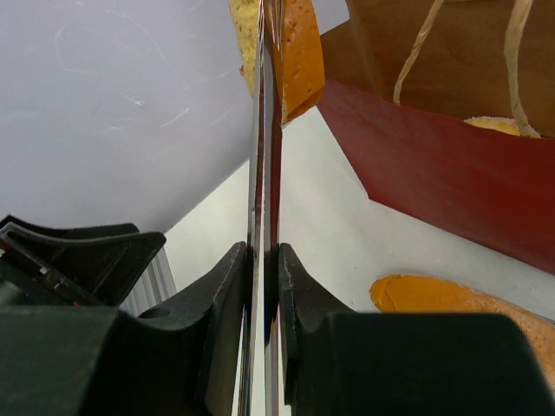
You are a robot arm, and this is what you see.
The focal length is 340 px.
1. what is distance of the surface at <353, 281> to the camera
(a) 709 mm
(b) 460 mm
b
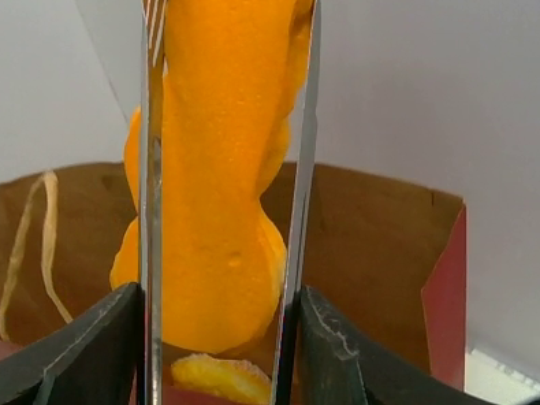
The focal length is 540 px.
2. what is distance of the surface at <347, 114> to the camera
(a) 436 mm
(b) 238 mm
a
